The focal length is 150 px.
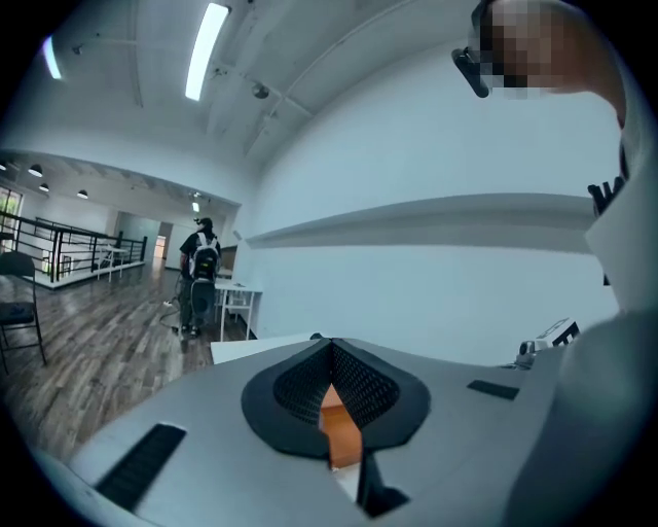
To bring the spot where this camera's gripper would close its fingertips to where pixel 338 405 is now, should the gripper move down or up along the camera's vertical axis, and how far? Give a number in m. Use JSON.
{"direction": "down", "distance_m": 0.238}

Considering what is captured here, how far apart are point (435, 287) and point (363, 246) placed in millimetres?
469

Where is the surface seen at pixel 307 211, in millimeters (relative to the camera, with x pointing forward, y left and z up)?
(1158, 175, 401)

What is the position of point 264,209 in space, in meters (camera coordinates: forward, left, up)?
(1.946, 0.891, 0.730)

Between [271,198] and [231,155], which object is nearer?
[271,198]

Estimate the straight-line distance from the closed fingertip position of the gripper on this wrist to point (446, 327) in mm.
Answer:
694

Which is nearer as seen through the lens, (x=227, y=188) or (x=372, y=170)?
(x=372, y=170)

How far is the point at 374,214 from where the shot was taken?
844mm

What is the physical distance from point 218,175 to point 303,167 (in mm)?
1915

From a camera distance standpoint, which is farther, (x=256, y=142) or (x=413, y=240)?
(x=256, y=142)

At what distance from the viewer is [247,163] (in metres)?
2.430

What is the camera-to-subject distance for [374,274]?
0.849 meters

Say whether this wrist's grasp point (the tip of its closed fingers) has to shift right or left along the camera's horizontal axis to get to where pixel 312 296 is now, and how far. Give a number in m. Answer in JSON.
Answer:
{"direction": "left", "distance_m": 0.154}

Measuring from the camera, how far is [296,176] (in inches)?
56.74

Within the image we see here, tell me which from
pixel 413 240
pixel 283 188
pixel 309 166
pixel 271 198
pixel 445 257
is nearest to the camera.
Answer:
pixel 445 257

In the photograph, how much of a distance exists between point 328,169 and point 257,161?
7.964 ft

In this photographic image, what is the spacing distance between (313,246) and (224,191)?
222.4 cm

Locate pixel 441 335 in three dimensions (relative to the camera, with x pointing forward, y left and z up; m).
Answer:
(0.555, -0.482, -0.312)

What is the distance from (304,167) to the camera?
135.7cm

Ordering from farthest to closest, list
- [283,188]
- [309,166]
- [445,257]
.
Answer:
[283,188], [309,166], [445,257]

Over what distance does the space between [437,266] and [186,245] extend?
2286mm

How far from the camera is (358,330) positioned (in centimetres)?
85.7

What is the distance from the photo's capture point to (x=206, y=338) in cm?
158.9

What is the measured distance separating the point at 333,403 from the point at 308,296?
38.99 inches

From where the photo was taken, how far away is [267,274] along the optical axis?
1861 millimetres

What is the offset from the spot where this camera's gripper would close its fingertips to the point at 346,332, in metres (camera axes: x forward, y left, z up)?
(0.799, -0.093, -0.378)

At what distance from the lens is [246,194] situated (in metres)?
2.513
